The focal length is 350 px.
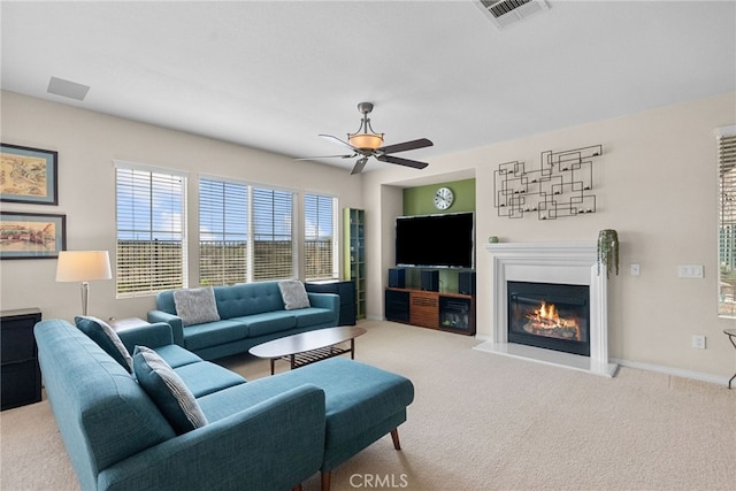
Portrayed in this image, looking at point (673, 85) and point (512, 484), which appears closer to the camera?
point (512, 484)

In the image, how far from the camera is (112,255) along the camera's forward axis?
148 inches

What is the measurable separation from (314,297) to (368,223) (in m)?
2.06

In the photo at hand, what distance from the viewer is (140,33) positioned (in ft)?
7.64

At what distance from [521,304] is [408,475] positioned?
10.6 ft

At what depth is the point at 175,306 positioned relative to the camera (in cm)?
390

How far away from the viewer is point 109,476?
1.11 m

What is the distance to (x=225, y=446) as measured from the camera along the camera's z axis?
1349 millimetres

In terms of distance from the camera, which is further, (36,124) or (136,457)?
(36,124)

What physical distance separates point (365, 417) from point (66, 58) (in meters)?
3.35

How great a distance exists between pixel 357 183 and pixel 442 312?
2.82 m

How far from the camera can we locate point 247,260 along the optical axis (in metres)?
5.04

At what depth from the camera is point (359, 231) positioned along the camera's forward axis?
647 cm

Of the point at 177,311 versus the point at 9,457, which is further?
the point at 177,311

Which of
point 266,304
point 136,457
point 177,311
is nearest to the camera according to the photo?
point 136,457

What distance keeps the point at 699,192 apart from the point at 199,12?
4569 millimetres

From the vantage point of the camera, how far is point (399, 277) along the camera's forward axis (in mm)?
6227

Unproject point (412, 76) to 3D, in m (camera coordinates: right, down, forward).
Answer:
(0.37, -1.41, 2.91)

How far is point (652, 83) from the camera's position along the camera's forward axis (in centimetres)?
308

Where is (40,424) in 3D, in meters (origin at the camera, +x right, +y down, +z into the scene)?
(-2.49, 1.37, 2.65)

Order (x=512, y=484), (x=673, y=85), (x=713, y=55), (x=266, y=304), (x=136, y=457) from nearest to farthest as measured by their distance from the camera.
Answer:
(x=136, y=457) < (x=512, y=484) < (x=713, y=55) < (x=673, y=85) < (x=266, y=304)

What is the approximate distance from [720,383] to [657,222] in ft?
5.31

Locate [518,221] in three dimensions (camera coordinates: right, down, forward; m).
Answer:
(2.00, -0.32, 4.65)
